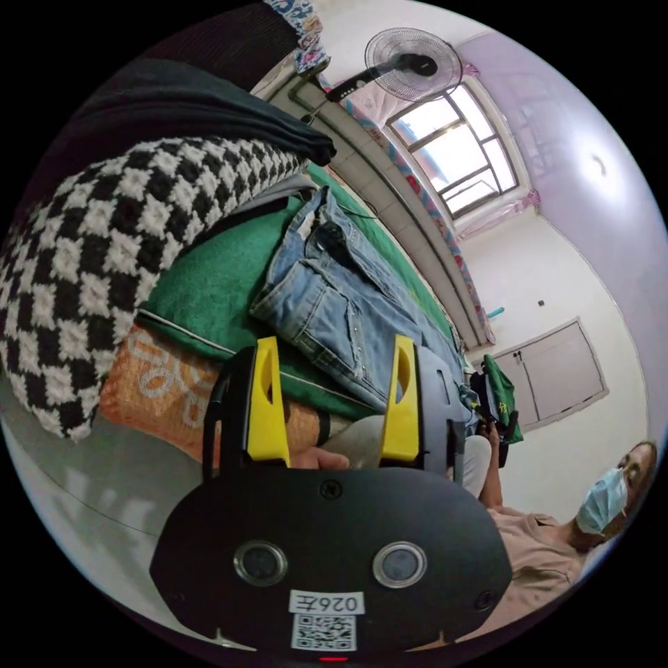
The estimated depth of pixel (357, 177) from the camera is 1.20 metres.
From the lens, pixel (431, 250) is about 1.64 metres away.
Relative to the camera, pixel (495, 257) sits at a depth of 3.00 metres.
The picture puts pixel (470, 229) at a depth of 3.23 metres.
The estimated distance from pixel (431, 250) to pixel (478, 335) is 1.91 metres.
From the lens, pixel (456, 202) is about 3.05 metres away.
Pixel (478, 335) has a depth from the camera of 2.69 metres.
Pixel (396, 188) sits 1.23 metres from the camera.
